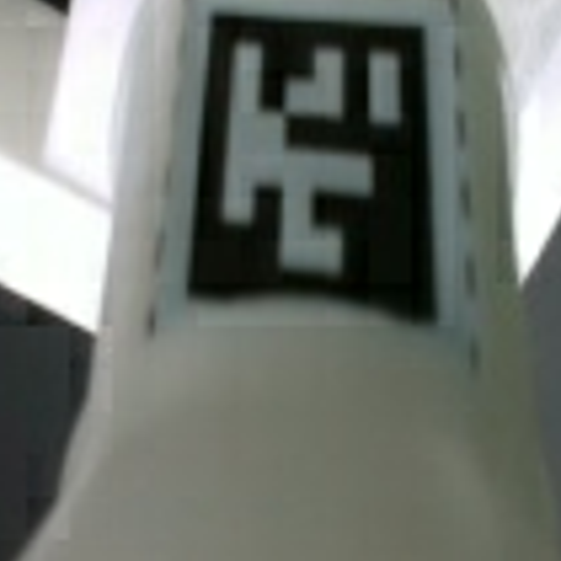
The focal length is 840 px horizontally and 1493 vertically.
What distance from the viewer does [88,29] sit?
11.2cm

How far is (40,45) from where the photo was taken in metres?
0.161

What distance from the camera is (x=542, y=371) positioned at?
223 millimetres

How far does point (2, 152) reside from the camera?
5.89 inches

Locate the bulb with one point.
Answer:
[296, 424]

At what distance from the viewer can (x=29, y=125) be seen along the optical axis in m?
0.154
